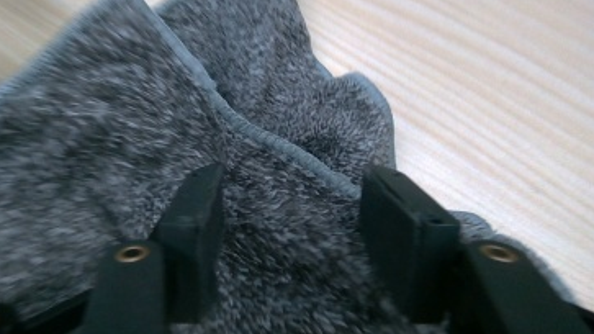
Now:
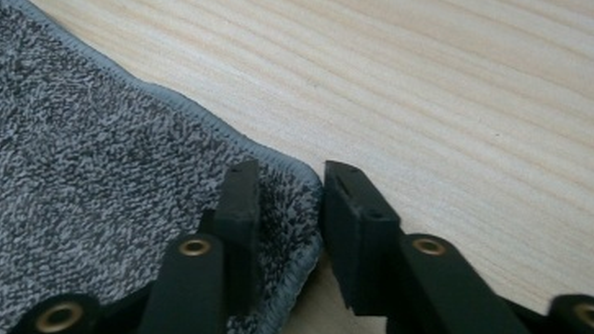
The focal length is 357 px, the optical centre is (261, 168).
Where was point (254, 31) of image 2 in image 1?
[483, 135]
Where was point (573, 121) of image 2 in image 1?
out of view
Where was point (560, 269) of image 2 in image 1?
out of view
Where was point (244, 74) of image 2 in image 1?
[479, 171]
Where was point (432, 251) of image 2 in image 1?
on the gripper
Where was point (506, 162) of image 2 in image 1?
out of view
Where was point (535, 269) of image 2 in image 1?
out of view
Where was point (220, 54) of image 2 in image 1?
[458, 151]
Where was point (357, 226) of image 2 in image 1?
on the gripper
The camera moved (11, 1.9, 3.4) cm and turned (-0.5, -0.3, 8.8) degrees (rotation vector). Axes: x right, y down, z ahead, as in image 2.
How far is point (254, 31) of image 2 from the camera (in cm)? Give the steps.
In image 1: (483, 135)
Lens distortion: small
With the camera's turn undone = (483, 135) rotated by (0.5, 0.3, -8.8) degrees = (478, 98)
Disparity in x = 478 - 254 = 224 px
Pixels from centre = 478 - 261 = 217 px
Depth = (focal length * move right - pixels from centre * move ahead) / disparity = (357 * 11 - 217 * 3.4) / 224 = (3927 - 737.8) / 224 = 3189.2 / 224 = 14.2 cm
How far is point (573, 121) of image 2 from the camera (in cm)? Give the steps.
In image 1: out of view, so can't triangulate
Depth by eye ≈ 12.3 cm
